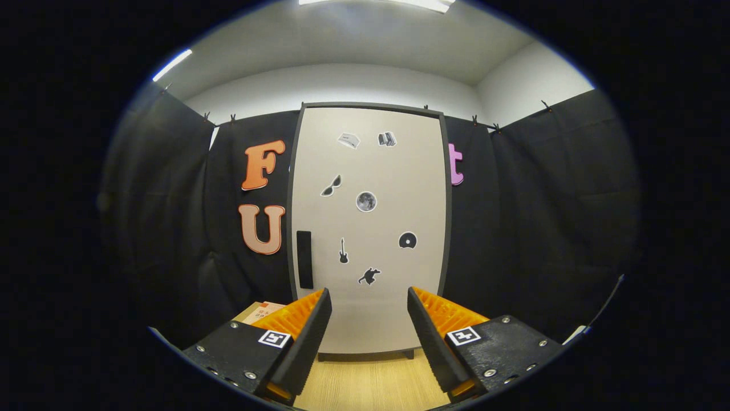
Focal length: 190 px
For this image, is pixel <484, 207> less than 200 cm away from the camera? (yes/no) Yes.
Guess how far pixel <469, 282> is from the lens. In cm, please. 84.7
Please report the distance between the lens and pixel <436, 101>. In cm, please. 111.9
Do you think pixel <425, 76> or pixel <489, 302> is closer to the camera? pixel <489, 302>
Tell me the distance from the camera to pixel <470, 214>. In cm, please. 86.7
What's the distance to pixel <463, 334> from the camera position in cm? 6.1
How long would a straight line from pixel <425, 76> to pixel <470, 214> be in cm? 138.7
